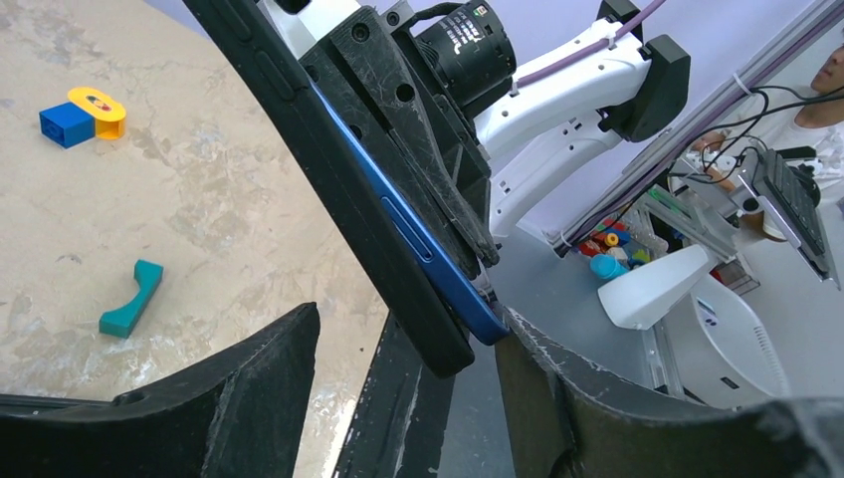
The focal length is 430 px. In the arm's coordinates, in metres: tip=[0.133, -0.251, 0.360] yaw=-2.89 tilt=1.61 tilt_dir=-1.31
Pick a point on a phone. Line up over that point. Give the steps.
Phone: at (448, 289)
Going straight down, the gripper lands: below the picture
Offset right in the picture: about -0.006 m
Offset up in the picture: about -0.018 m (measured in the arm's xy plane; from this camera angle, the point appears above the landing spot)
Picture right, in the arm's axes = (cos(yaw), sin(yaw)) = (cos(-2.89), sin(-2.89)) = (-0.969, -0.249)
Picture up, in the arm's axes = (-sin(yaw), cos(yaw)) = (0.249, -0.969)
Move = offset right * picture right + offset up * picture up = -0.006 * (-0.969, -0.249) + (-0.018) * (0.249, -0.969) = (0.001, 0.019) m
New position = tip + move = (0.133, -0.251) + (0.001, 0.019) = (0.134, -0.232) m
Distance to move = sqrt(0.001^2 + 0.019^2) = 0.019 m
Lined up to begin with (within 0.02 m)? 0.019 < 0.02, so yes
